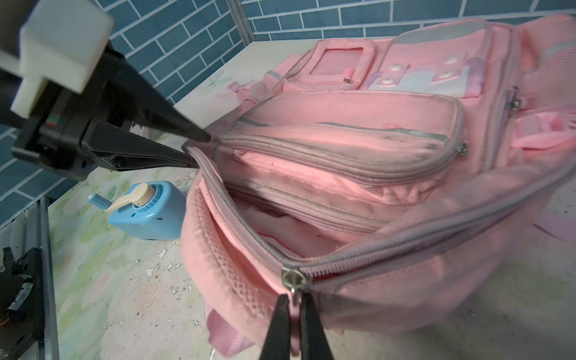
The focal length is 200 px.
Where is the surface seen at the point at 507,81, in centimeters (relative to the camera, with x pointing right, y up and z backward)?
(20.1, 9.5, -19.0)

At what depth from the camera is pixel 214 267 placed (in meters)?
0.11

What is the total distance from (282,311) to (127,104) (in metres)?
0.18

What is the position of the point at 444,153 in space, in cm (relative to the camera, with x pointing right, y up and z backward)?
(11.0, 2.4, -14.7)

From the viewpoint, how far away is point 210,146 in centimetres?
19.9

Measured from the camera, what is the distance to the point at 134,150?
143 millimetres

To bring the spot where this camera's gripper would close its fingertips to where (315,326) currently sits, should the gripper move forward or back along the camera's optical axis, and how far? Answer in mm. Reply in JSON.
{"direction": "back", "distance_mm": 23}

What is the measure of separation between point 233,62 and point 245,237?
0.68 metres

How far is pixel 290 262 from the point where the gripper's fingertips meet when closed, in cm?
1.8

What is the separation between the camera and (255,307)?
0.326 ft

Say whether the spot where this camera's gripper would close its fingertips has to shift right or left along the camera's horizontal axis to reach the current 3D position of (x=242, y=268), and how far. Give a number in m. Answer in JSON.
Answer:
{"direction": "left", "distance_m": 0.026}

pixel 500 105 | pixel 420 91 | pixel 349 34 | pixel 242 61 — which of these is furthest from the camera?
pixel 242 61

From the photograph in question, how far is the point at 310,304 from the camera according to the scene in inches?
3.30

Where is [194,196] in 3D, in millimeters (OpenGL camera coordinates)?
(-67, -5, -139)

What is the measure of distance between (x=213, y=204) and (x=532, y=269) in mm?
242

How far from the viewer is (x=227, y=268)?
10.6 cm

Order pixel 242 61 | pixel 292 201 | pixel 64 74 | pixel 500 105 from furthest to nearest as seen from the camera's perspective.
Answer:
1. pixel 242 61
2. pixel 500 105
3. pixel 292 201
4. pixel 64 74

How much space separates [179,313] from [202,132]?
18.7 centimetres

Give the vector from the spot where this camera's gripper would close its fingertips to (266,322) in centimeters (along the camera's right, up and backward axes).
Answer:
(-1.2, -0.9, -0.2)

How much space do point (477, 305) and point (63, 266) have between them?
0.55m

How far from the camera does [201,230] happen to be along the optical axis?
12.0cm

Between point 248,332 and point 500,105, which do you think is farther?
point 500,105

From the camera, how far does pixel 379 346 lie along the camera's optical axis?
0.16 metres

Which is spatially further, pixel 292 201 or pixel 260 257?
pixel 292 201

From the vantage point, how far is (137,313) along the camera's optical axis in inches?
9.50

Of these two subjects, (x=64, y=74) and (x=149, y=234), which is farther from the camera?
(x=149, y=234)

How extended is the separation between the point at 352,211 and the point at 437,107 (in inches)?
5.02
